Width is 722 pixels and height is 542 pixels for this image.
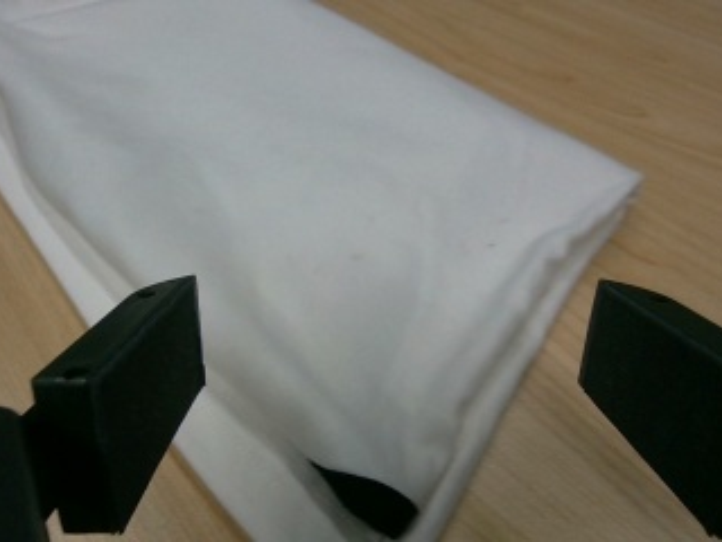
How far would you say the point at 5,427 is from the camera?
0.059 meters

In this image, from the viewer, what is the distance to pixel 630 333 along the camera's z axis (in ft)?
0.286

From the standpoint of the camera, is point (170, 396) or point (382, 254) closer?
point (170, 396)

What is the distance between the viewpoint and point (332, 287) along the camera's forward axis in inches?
6.31

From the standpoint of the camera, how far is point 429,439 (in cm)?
13.3

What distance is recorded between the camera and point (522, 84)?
26.2cm

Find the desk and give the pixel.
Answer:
(682,136)

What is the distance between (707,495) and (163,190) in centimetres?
17.6

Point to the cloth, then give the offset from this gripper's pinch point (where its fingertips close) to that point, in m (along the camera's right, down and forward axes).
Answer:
(298, 213), offset (-0.028, -0.029, 0.065)

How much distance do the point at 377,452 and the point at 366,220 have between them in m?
0.082

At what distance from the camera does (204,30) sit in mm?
250

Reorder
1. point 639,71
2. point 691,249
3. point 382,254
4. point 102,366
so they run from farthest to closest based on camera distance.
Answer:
1. point 639,71
2. point 691,249
3. point 382,254
4. point 102,366

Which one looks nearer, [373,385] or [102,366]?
[102,366]

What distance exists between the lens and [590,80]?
0.268m

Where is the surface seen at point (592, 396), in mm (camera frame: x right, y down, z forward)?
(46, 25, 98)

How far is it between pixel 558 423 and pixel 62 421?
0.416ft

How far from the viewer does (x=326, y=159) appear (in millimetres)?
195

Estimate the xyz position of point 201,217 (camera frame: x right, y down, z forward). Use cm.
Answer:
(-5.7, -1.9, 17.3)

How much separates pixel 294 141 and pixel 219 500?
5.40 inches
